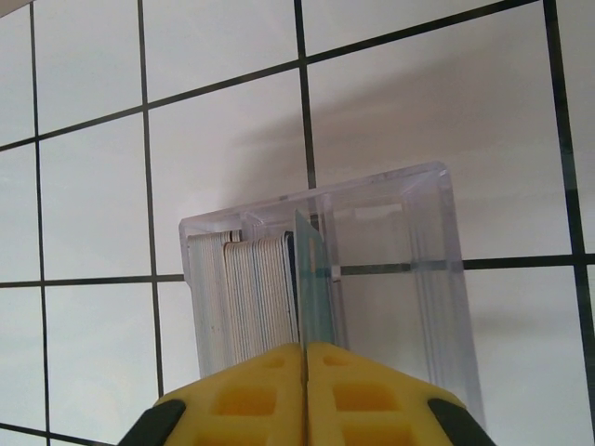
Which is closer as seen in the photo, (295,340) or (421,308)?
(295,340)

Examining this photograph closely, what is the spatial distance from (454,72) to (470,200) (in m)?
0.053

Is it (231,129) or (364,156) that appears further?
(231,129)

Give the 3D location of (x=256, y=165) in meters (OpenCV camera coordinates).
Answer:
(-0.021, -0.031, 0.184)

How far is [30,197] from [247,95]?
0.181 meters

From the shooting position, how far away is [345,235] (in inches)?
6.39

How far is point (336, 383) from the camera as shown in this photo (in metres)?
0.070

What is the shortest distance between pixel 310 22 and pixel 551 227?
0.449 ft

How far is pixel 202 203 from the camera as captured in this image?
197 mm

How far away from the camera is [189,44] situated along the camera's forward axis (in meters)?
0.202

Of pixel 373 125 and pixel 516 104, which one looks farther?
pixel 373 125

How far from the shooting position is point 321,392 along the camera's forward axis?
0.217 feet

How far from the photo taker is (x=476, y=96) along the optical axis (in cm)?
14.5

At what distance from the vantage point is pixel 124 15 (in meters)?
0.221

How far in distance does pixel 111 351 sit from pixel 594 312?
0.793 feet

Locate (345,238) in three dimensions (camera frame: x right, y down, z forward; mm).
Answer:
(21, 5, 162)

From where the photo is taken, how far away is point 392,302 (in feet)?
0.508
